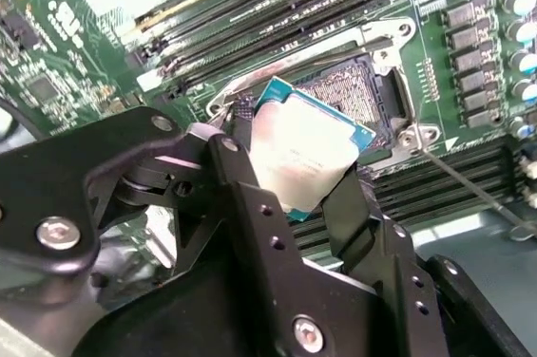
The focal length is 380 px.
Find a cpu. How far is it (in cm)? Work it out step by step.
Location: (298, 149)
Endpoints: (264, 88), (337, 184)
Apparent size = √((337 − 264)² + (184 − 88)²) = 121 px
True size ≈ 4.8 cm
Distance = focal length × true size ÷ apparent size = 380 × 4.8 ÷ 121 = 15.1 cm
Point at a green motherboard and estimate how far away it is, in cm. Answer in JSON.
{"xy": [49, 66], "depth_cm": 17.9}
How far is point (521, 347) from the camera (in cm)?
9.0
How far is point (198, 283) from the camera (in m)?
0.069
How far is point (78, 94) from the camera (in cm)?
18.7
